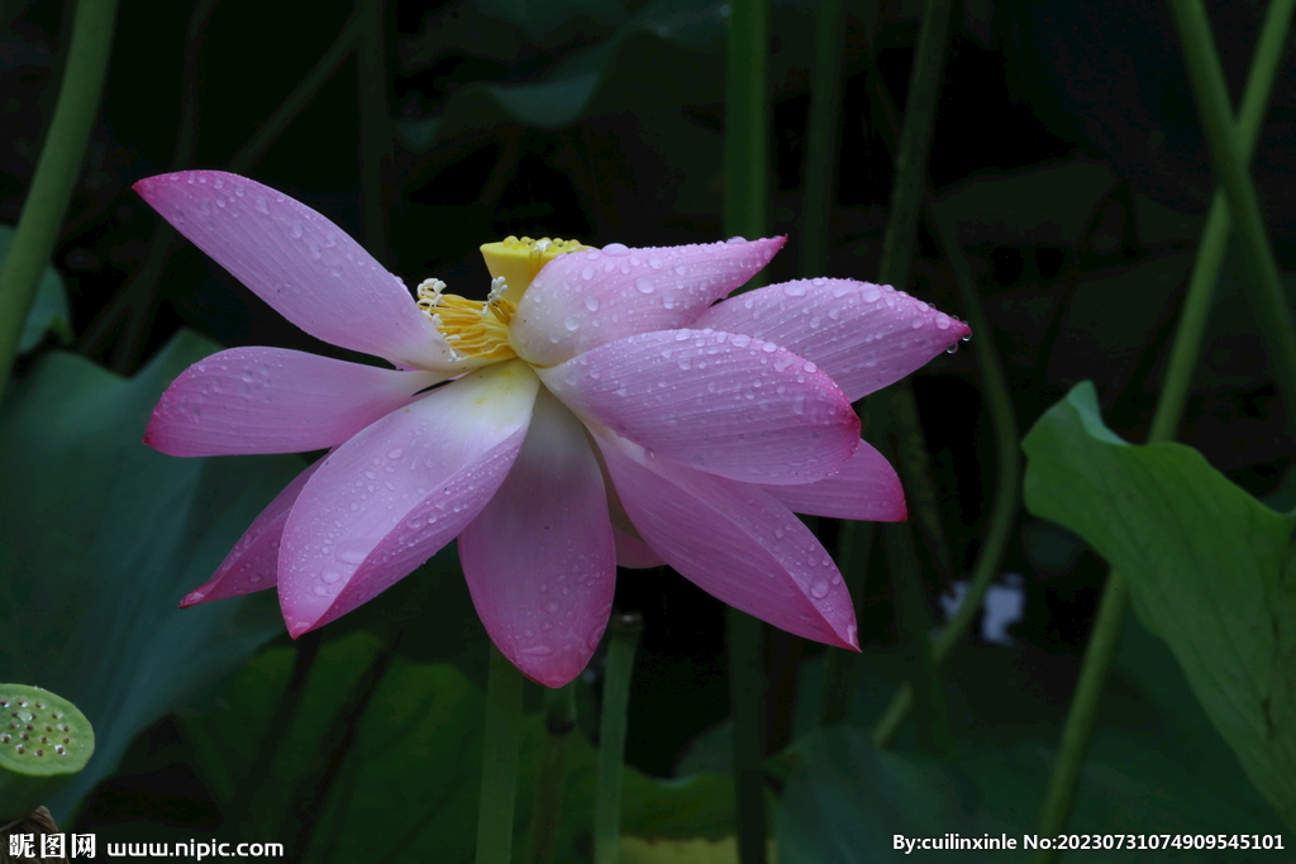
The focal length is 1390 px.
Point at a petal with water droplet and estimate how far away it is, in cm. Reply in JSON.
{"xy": [300, 265], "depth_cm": 37.1}
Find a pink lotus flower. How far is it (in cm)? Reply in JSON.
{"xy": [543, 424], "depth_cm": 38.2}
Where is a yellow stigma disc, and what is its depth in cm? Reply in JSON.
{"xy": [524, 259], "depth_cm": 40.2}
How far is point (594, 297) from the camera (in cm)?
37.5
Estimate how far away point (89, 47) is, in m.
0.524
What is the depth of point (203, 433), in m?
0.376
